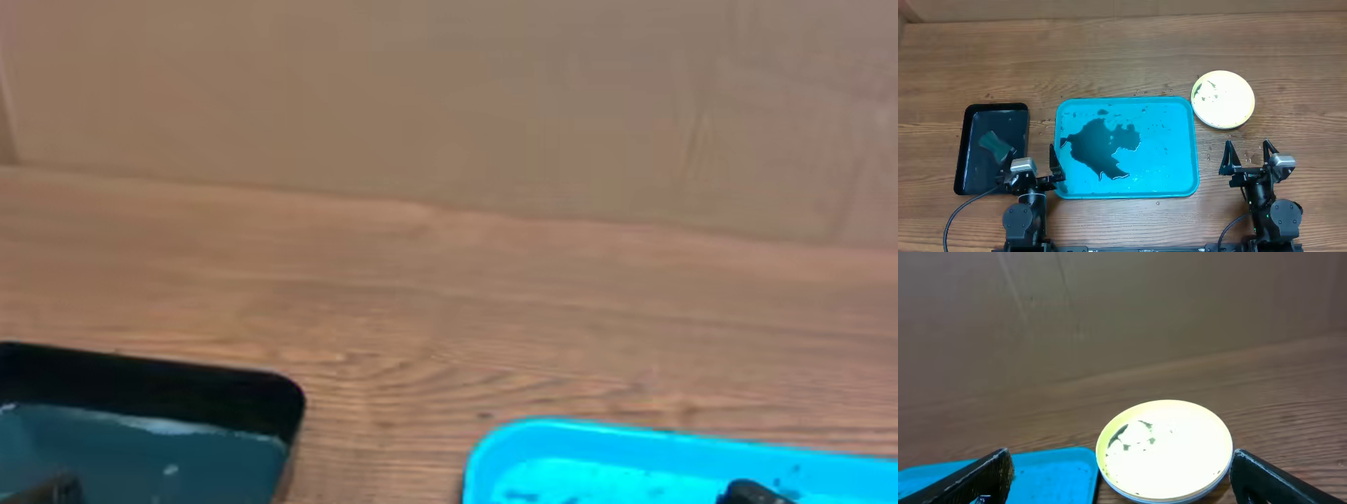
**Question:** Estimate the camera's range to the blue tray @ 558,459. Report lengths in centimetres. Roughly is fine. Reply in plain English.
**Answer:** Looking through the camera, the blue tray @ 558,459 is about 33 centimeters away.

**Question:** Which of the spot at pixel 706,411 and the spot at pixel 531,479 is at the front, depth-wise? Reply in plain English.
**Answer:** Of the spot at pixel 706,411 and the spot at pixel 531,479, the camera is closer to the spot at pixel 531,479.

**Question:** Estimate how far from the lens the spot at pixel 236,451 is. Report lengths in centimetres. Roughly is fine. Reply in plain English.
**Answer:** The camera is separated from the spot at pixel 236,451 by 31 centimeters.

**Question:** What's the length of the vector from the spot at pixel 78,287 to the spot at pixel 19,424 in centimetres? Roughly is fine. Reply in plain English.
**Answer:** Straight-line distance, the spot at pixel 78,287 to the spot at pixel 19,424: 15 centimeters.

**Question:** Is the spot at pixel 19,424 nearer the camera than the spot at pixel 616,20, or is it the reverse? Reply in plain English.
**Answer:** Of the spot at pixel 19,424 and the spot at pixel 616,20, the lower depth value goes to the spot at pixel 19,424.

